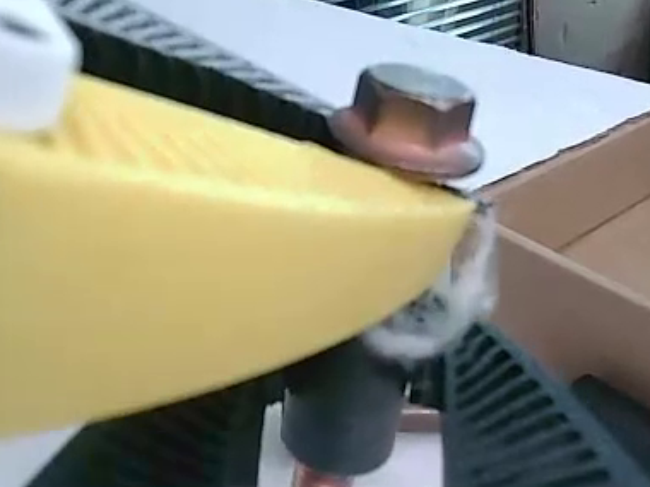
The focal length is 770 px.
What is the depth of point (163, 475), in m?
0.086
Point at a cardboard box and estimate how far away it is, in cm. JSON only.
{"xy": [601, 296], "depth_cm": 21.6}
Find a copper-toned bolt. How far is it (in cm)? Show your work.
Position in the image: (407, 117)
Edges: (355, 102), (476, 140)
Apparent size = sqrt((476 - 355)**2 + (140 - 102)**2) = 127 px
True size ~ 1.7 cm
Depth = focal length * true size / apparent size = 770 * 1.7 / 127 = 10.3 cm
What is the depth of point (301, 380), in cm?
12.0
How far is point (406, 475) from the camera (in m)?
0.207
